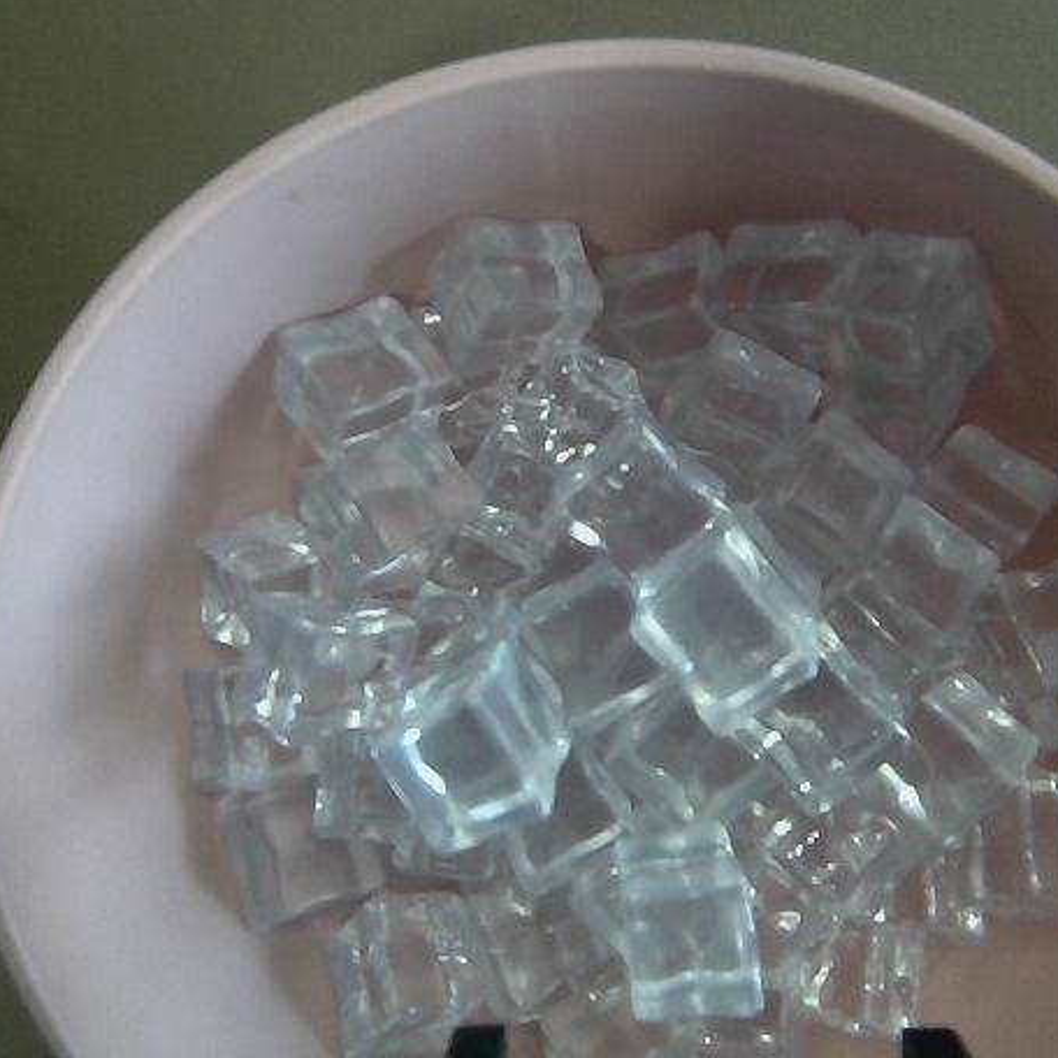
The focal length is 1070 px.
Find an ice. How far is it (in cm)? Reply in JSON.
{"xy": [363, 367], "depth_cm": 19.5}
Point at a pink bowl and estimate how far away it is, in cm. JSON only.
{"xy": [147, 441], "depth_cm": 17.7}
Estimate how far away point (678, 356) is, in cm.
19.7
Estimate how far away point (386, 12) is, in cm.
23.5
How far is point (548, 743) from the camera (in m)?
0.18
